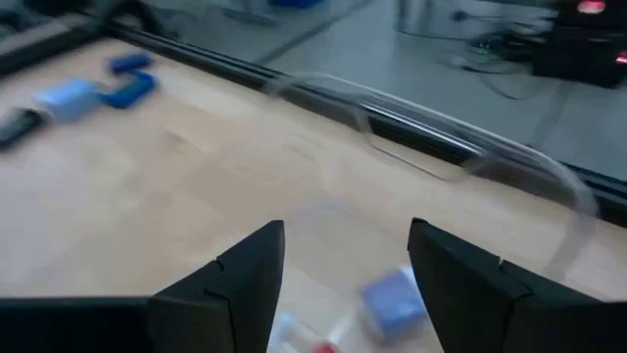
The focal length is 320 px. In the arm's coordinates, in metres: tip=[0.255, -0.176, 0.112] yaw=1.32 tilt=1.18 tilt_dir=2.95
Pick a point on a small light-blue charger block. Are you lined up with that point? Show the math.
Small light-blue charger block: at (71, 99)
Spot straight below the gripper: (358, 349)
Gap right in the image ≈ -0.309 m
Gap up in the image ≈ 0.265 m
Image right, in the arm's axes = (cos(yaw), sin(yaw)) = (cos(1.32), sin(1.32)) = (0.248, 0.969)
Image up, in the arm's axes = (-sin(yaw), cos(yaw)) = (-0.969, 0.248)
Move = gap right × image right + gap up × image up = -0.309 × (0.248, 0.969) + 0.265 × (-0.969, 0.248) = (-0.333, -0.234) m
Target = tip + move = (0.255, -0.176) + (-0.333, -0.234) = (-0.078, -0.410) m
Length of the move = √((-0.333)² + (-0.234)²) = 0.407 m
Lined up (within 0.02 m)? 0.407 ≥ 0.02, so no
